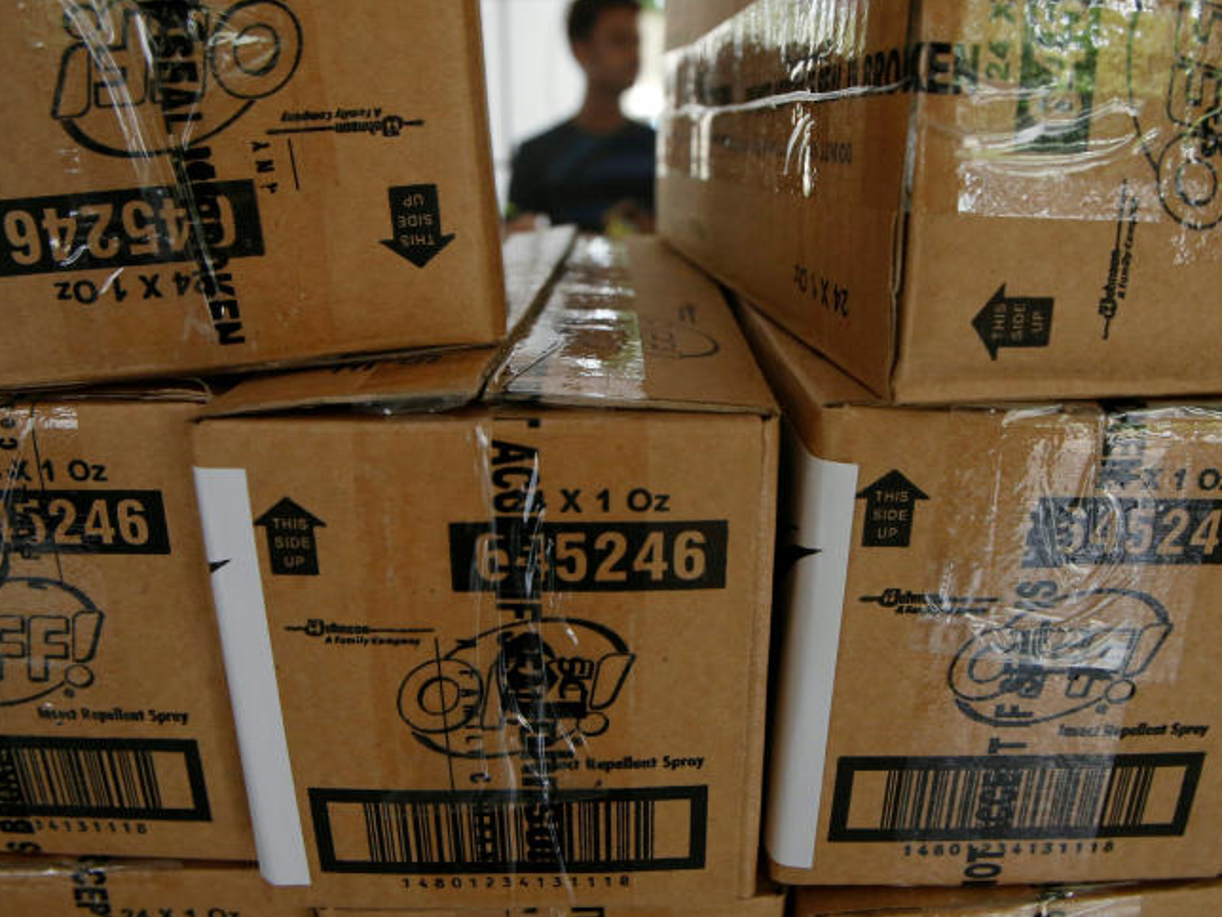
In the real world, how wide is the cardboard box at [509, 602]? A rough figure will do. Answer in a sentence.
Answer: It's about 17 cm across.
Guess how far the cardboard box at [509, 602] is from the lens. A rough figure will do. Answer in a sentence.
Answer: The camera is 30 cm from the cardboard box at [509, 602].
